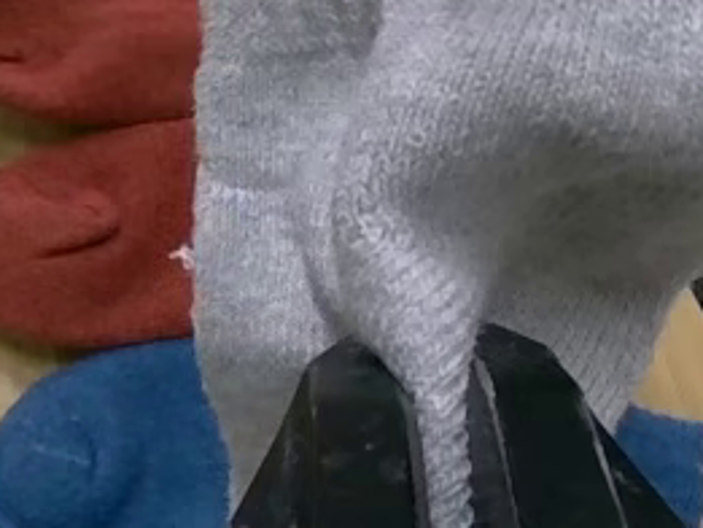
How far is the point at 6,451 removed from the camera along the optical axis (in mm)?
245

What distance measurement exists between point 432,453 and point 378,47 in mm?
39

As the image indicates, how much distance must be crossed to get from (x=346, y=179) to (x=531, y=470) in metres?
0.033

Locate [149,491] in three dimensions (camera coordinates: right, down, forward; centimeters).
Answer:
(-5.0, 5.6, 25.8)

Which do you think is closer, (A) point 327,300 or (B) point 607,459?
(B) point 607,459

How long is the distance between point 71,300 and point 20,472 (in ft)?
0.168

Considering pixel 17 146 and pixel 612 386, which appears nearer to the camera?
pixel 612 386

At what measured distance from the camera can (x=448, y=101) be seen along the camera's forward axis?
0.282 ft

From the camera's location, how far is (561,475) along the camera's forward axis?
71 millimetres

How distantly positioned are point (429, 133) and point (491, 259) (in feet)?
0.043

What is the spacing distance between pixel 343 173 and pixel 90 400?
18.4cm

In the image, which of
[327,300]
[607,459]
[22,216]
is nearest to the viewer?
[607,459]

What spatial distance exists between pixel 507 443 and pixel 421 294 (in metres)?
0.017

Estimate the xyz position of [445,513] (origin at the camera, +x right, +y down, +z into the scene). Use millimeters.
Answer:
(7, 18, 75)

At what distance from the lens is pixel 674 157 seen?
86mm

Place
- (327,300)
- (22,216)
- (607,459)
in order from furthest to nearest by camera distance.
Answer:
1. (22,216)
2. (327,300)
3. (607,459)

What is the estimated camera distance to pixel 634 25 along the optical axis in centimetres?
8.2

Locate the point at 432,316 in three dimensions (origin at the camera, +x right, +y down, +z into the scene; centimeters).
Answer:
(0.7, 0.4, 8.5)

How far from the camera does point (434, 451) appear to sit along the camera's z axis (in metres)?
0.078

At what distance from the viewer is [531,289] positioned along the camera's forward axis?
0.099m

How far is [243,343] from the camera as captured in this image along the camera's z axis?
104mm

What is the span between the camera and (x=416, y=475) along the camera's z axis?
0.238ft
